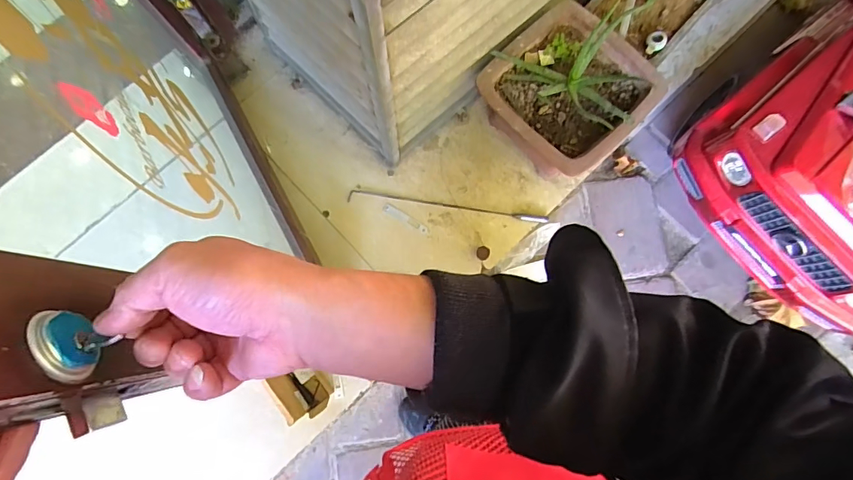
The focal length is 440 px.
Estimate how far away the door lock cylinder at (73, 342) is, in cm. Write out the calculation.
Endpoints: (27, 322), (97, 364)
Actual size ≈ 4.2 cm
Apparent size = √((97 − 27)² + (364 − 322)²) = 82 px
Depth = focal length × actual size / apparent size = 440 × 4.2 / 82 = 22.5 cm
